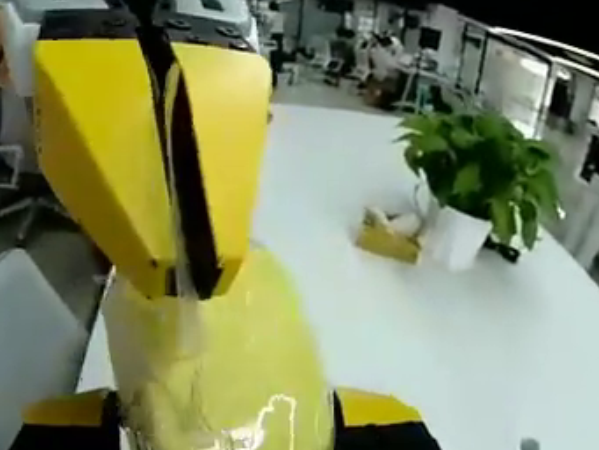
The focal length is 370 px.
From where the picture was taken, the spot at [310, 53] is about 5.848 m away.
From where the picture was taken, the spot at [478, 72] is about 5.505 m away.
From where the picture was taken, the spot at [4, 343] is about 0.298 m away.
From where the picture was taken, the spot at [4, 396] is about 0.275 m away.
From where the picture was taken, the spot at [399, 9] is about 5.428 m away.
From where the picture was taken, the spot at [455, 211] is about 0.675 m away.
